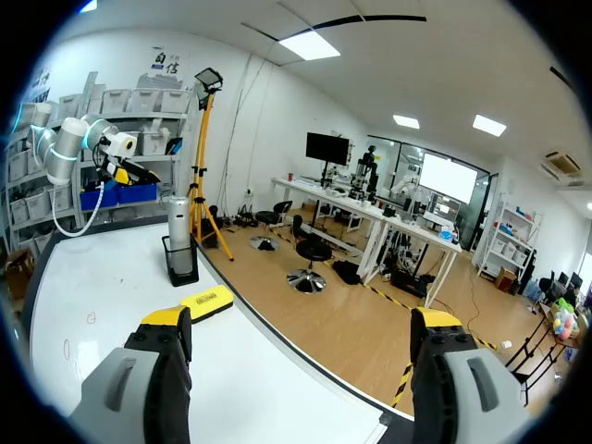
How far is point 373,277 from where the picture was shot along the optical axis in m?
2.060

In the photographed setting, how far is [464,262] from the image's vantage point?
9.858ft

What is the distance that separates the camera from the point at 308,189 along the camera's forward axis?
2183 mm

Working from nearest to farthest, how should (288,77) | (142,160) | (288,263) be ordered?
(142,160) < (288,263) < (288,77)

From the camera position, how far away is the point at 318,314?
1.411m

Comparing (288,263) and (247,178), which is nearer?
(288,263)

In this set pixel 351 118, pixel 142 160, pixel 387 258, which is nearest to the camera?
pixel 142 160

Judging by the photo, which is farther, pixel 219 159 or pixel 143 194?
pixel 219 159

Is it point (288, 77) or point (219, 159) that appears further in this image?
point (288, 77)

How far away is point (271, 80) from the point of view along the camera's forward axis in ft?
8.084

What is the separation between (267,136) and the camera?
9.425 ft

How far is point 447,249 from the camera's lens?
127.3cm

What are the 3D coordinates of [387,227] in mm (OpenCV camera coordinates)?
(824, 6, 1740)

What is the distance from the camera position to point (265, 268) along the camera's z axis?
1880 mm

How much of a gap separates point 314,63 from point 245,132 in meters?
1.573

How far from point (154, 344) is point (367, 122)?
5.945 meters

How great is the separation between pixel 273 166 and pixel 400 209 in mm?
2151

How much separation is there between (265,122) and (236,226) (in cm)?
167.2

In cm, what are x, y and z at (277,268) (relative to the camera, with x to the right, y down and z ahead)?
(-23.1, 42.7, 193.1)

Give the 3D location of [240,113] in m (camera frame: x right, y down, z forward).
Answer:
(-0.859, -1.622, 2.369)

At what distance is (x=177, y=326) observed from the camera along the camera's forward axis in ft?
0.221

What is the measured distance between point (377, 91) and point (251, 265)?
11.428 feet

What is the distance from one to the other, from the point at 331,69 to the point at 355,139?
2.678m
